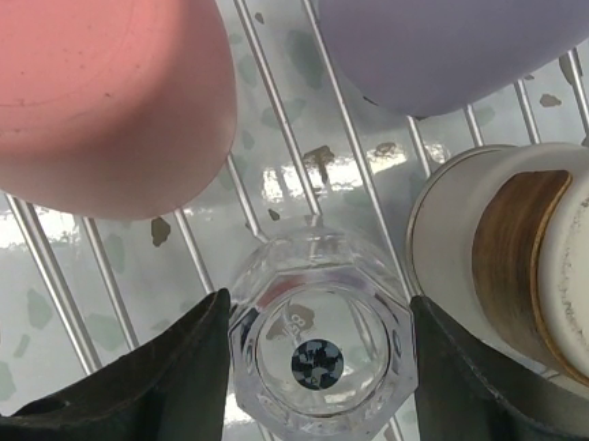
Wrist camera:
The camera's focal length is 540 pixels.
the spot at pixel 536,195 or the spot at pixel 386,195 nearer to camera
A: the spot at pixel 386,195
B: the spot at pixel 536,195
B
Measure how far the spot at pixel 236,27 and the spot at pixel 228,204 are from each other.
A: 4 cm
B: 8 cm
B
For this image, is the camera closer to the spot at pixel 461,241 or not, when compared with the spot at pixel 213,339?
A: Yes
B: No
B
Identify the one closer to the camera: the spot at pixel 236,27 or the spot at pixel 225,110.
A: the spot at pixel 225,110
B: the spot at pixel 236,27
A
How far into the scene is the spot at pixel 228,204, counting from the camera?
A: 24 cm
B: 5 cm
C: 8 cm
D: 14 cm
A
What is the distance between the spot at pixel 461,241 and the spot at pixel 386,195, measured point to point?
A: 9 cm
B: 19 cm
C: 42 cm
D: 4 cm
A
